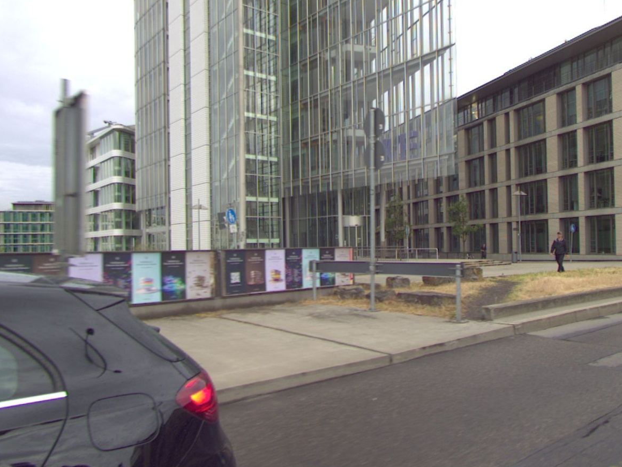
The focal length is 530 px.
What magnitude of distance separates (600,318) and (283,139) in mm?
47119

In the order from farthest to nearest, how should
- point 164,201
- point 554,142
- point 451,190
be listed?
point 451,190 > point 164,201 > point 554,142

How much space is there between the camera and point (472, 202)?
61.5 metres

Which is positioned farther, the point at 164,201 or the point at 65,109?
the point at 164,201

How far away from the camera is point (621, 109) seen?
4136 centimetres

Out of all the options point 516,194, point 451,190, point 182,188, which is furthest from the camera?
point 451,190

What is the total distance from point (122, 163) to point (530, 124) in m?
55.5

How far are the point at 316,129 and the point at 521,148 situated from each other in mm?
21459

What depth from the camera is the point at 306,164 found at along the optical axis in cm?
5127

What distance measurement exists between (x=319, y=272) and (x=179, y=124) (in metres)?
49.7

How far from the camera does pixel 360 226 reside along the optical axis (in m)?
48.2

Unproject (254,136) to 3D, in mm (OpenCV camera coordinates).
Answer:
(-5660, -9295, 53164)

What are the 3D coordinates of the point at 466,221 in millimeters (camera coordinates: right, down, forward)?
(15943, -1202, 54371)

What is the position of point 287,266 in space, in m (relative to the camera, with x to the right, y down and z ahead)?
(-0.50, 0.69, 11.50)

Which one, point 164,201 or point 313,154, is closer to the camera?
point 313,154

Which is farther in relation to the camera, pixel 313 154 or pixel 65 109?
pixel 313 154

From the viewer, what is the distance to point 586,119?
44.6 m

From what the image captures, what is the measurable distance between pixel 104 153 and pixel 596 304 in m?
78.9

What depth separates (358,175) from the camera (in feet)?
150

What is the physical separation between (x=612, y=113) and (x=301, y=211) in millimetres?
29555

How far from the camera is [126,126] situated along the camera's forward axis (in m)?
76.9

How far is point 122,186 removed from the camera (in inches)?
3053

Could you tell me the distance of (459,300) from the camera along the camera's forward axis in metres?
10.3
